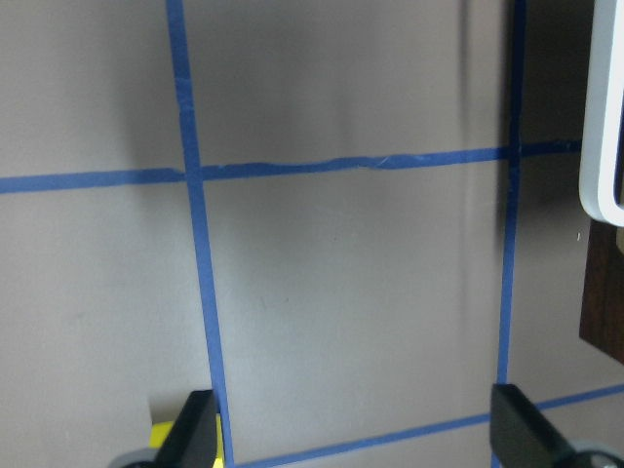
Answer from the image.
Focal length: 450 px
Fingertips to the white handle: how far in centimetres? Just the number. 17
